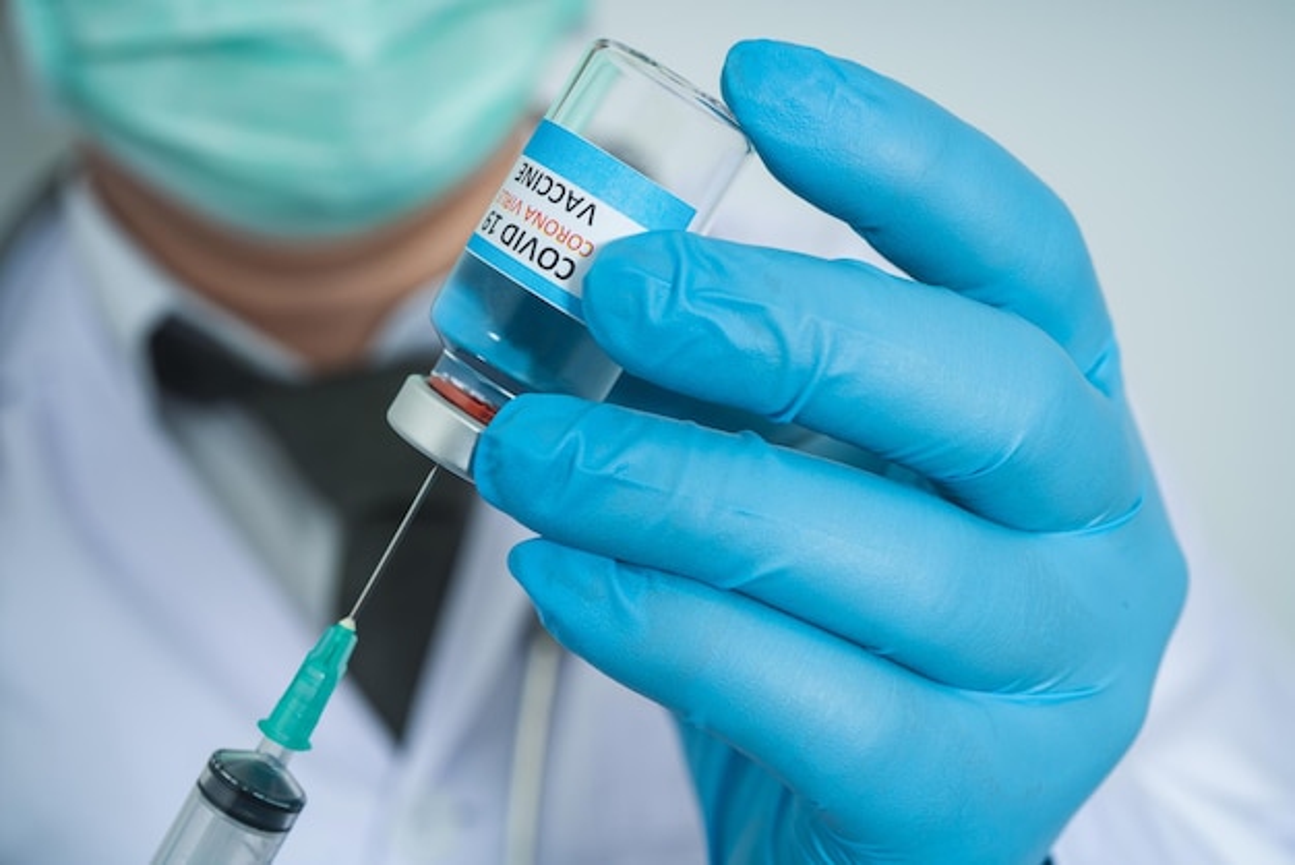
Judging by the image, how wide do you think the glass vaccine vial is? around 2.7 cm
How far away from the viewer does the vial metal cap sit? around 24.9 cm
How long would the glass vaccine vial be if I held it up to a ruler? around 5.6 cm
